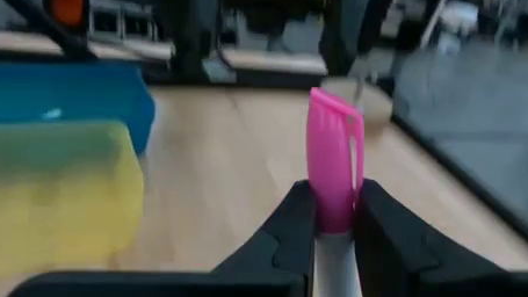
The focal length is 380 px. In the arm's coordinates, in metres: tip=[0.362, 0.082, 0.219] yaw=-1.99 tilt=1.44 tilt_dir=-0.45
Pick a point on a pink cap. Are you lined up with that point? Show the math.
Pink cap: pixel (333, 157)
Where the gripper would land if lowered straight down: (328, 193)
Offset right in the image ≈ -0.004 m
Offset up in the image ≈ -0.011 m, ignoring height (the point only appears above the landing spot because of the viewpoint)
Image right, in the arm's axes = (cos(yaw), sin(yaw)) = (cos(-1.99), sin(-1.99)) = (-0.407, -0.913)
Image up, in the arm's axes = (-sin(yaw), cos(yaw)) = (0.913, -0.407)
Move = offset right * image right + offset up * image up = -0.004 * (-0.407, -0.913) + (-0.011) * (0.913, -0.407) = (-0.008, 0.008) m
New position = tip + move = (0.362, 0.082) + (-0.008, 0.008) = (0.354, 0.090) m
Distance to move = sqrt((-0.008)^2 + 0.008^2) = 0.011 m
Lined up (within 0.02 m)? 0.011 < 0.02, so yes
